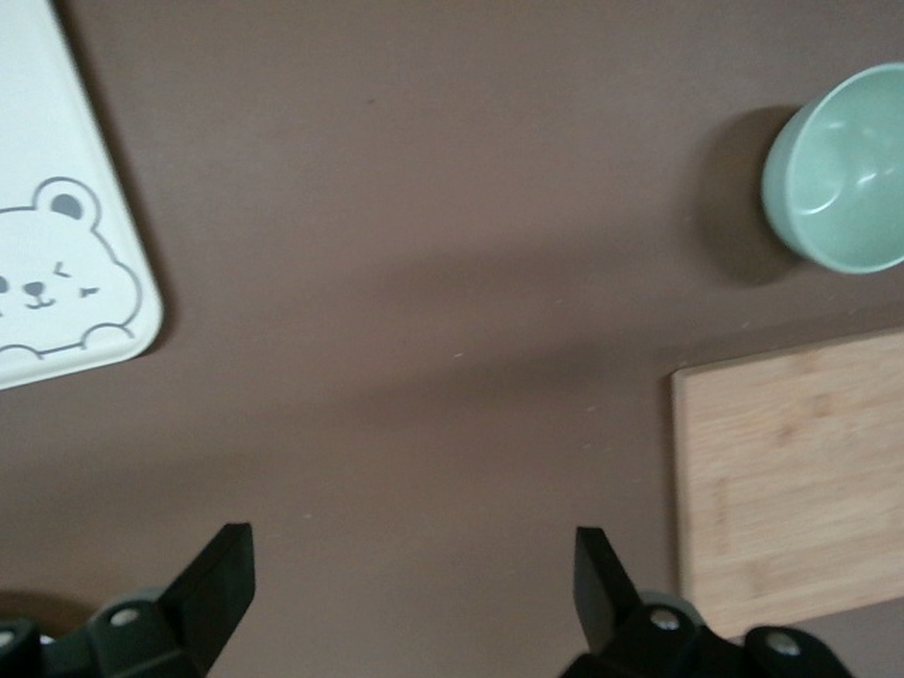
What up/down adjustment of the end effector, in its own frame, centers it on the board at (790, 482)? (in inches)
down 3.1 inches
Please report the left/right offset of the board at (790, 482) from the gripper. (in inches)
right 10.7 inches
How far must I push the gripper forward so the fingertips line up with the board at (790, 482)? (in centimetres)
approximately 24.4 centimetres
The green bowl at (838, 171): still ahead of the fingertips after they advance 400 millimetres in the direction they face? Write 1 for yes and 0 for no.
0
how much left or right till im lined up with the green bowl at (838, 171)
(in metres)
right 0.272 metres
